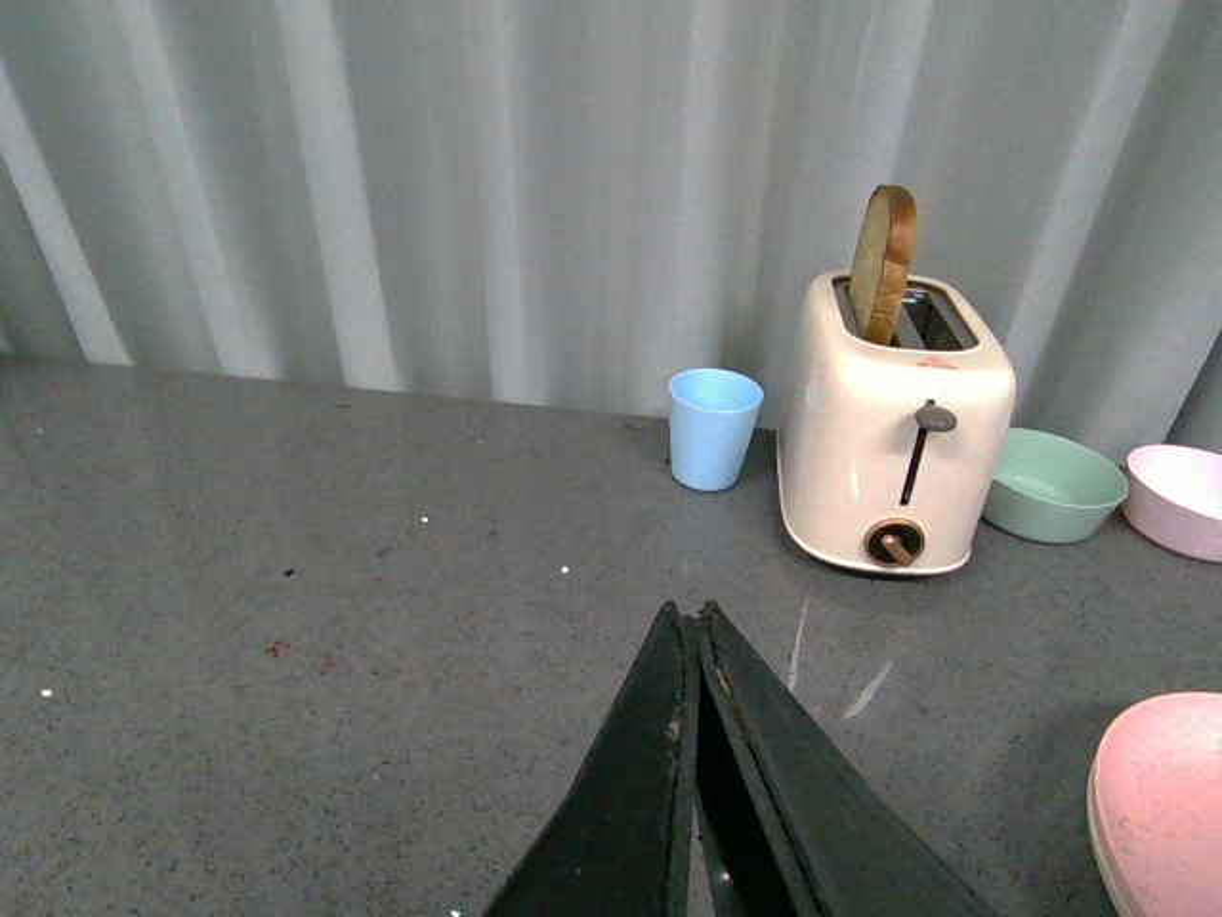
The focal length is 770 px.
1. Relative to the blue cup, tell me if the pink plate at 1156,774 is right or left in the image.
right
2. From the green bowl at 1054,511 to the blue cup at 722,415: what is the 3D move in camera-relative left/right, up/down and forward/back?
left by 25.1 centimetres, then up by 7.3 centimetres, then forward by 1.3 centimetres
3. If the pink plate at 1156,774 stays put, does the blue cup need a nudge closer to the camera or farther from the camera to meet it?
closer
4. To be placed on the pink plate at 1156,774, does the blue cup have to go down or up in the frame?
down
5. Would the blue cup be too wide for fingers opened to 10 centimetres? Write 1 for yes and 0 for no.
0
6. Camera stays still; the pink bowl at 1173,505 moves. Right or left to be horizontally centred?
left
